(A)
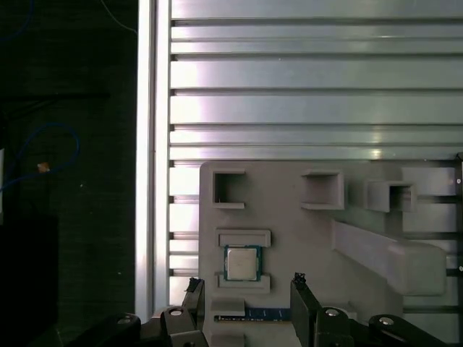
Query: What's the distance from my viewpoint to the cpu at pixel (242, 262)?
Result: 29.1 centimetres
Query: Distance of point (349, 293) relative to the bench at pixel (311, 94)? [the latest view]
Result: 21.9 centimetres
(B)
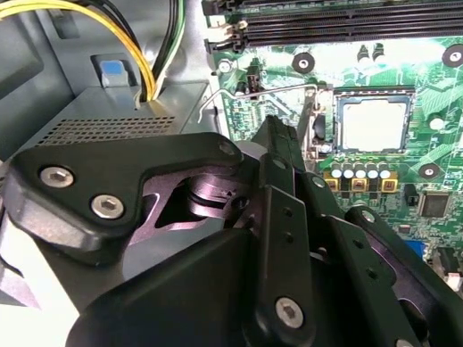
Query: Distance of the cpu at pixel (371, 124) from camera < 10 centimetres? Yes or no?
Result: no
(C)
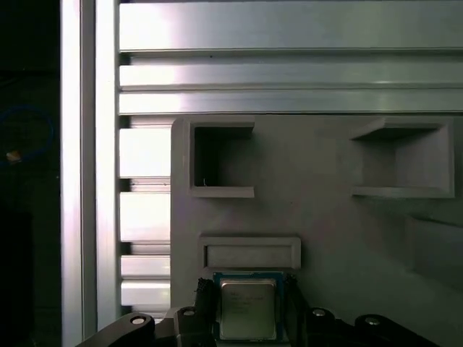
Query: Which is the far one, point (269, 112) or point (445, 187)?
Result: point (269, 112)
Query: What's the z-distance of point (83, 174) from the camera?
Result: 17.9 centimetres
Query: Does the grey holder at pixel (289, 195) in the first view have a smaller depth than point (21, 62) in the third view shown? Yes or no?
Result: yes
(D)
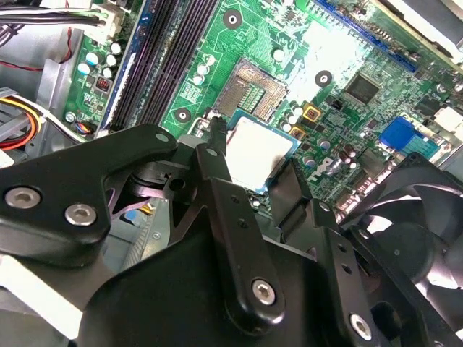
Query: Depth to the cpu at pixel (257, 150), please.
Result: 14.7 centimetres
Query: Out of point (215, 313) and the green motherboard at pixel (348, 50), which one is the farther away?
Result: the green motherboard at pixel (348, 50)
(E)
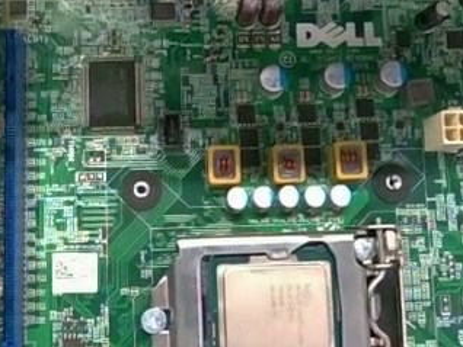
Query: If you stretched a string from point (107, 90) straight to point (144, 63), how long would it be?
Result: 1.4 centimetres
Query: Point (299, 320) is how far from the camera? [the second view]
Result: 6.3 centimetres
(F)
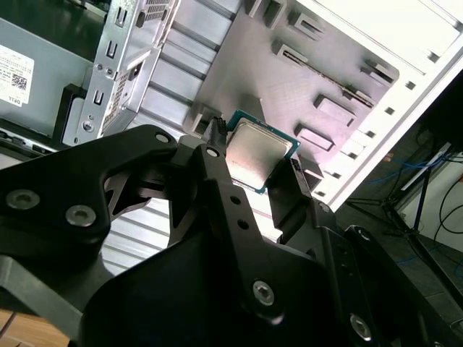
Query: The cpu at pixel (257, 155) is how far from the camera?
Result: 15.1 centimetres
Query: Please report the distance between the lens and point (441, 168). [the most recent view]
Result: 126.4 centimetres
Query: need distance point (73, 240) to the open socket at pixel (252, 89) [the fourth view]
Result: 17.0 centimetres
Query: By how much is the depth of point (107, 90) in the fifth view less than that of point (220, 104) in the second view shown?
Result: 5.6 centimetres
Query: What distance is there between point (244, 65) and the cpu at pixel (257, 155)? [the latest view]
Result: 24.1 centimetres
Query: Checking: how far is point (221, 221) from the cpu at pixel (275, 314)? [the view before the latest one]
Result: 3.1 centimetres
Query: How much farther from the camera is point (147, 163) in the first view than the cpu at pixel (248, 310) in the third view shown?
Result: 17.6 centimetres
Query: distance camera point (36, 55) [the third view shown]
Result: 103.6 centimetres
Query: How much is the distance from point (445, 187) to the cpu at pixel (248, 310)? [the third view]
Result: 11.0 centimetres
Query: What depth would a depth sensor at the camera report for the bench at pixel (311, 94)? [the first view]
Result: 31.7 centimetres
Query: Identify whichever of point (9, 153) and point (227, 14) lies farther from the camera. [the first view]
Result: point (9, 153)
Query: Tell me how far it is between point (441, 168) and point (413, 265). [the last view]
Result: 84.0 centimetres
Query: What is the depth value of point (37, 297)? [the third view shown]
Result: 102.4 centimetres
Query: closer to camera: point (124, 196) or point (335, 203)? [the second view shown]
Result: point (124, 196)
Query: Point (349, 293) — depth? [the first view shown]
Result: 30.2 centimetres
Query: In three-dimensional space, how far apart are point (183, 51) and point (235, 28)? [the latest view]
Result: 6.9 centimetres
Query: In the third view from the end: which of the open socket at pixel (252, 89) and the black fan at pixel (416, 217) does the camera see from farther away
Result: the open socket
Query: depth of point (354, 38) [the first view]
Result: 31.8 centimetres
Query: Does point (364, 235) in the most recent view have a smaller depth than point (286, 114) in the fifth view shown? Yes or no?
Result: yes
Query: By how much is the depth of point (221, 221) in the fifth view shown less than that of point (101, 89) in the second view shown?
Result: 6.4 centimetres
